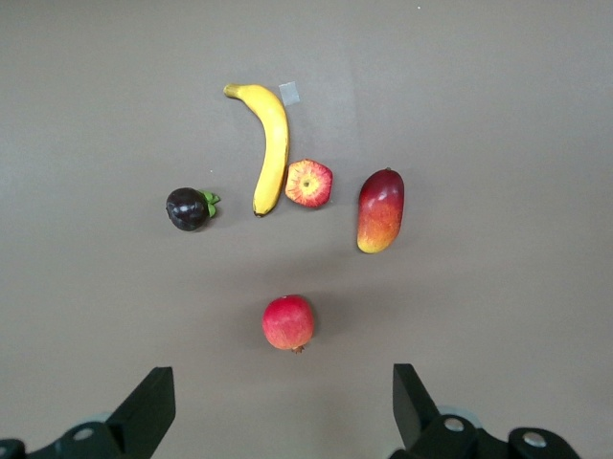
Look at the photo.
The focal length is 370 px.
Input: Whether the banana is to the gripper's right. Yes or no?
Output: no
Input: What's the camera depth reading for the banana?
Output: ~508 mm
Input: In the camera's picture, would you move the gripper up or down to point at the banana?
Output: up
